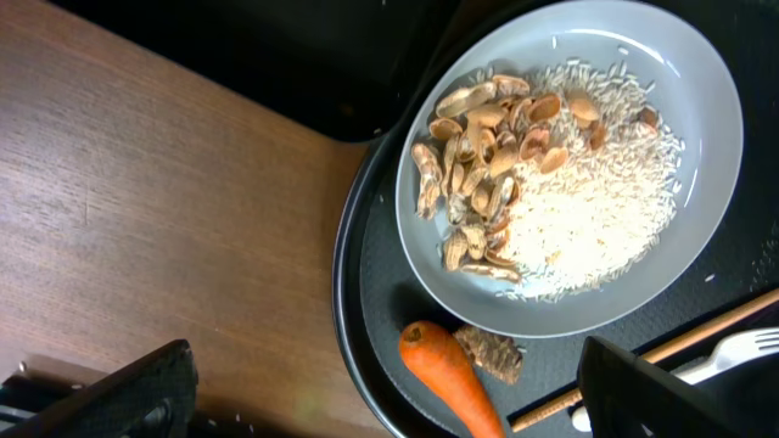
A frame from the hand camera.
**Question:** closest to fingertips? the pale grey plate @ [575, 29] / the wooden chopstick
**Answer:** The pale grey plate.

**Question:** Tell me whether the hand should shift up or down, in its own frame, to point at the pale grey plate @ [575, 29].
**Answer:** Up.

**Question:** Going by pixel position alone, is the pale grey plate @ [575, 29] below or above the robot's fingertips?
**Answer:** Above.

